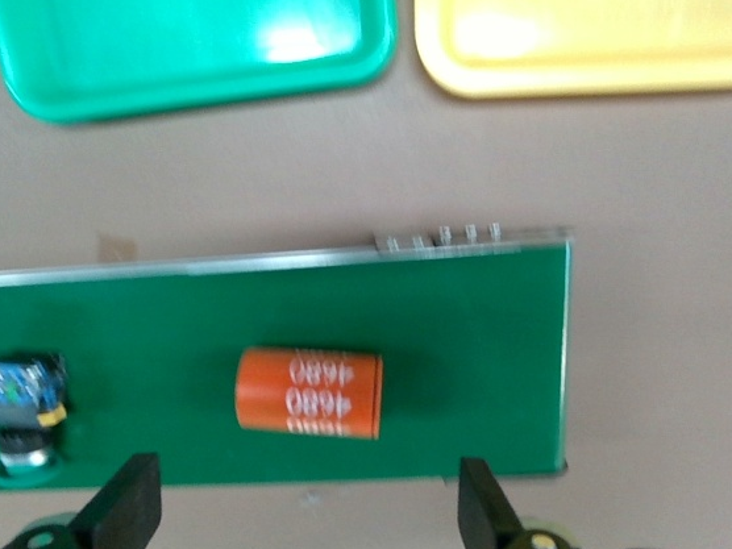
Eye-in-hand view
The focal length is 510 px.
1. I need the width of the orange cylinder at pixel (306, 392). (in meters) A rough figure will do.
0.05
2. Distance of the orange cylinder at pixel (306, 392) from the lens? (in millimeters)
285
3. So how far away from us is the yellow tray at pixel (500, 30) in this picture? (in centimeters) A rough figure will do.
32
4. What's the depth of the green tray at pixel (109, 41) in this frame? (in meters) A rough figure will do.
0.34
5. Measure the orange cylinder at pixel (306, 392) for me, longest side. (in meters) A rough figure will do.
0.08
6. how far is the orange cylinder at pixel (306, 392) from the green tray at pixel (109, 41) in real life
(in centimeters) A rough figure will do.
27
